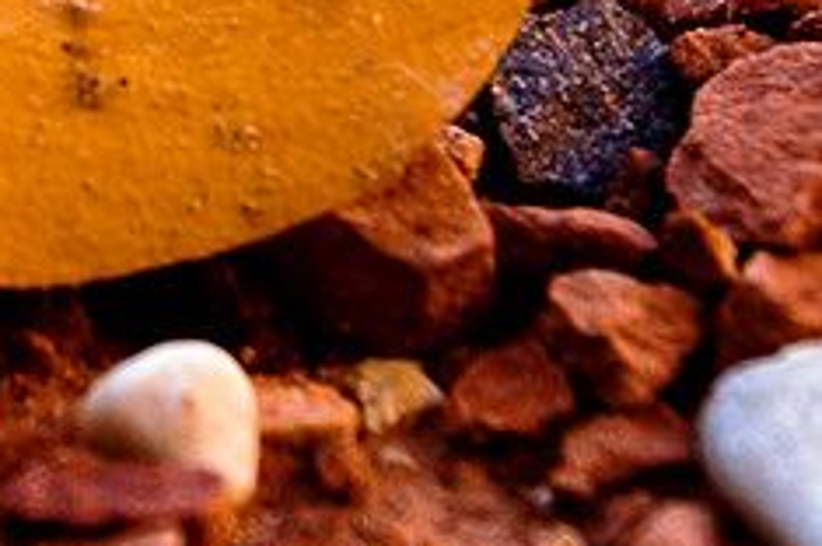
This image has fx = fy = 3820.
Operator: What's the z-distance of the small pebble seen at 585,99 from the camera? Round it. Answer in a sentence.
Robot: The camera sees the small pebble seen at 585,99 at a depth of 9 inches.
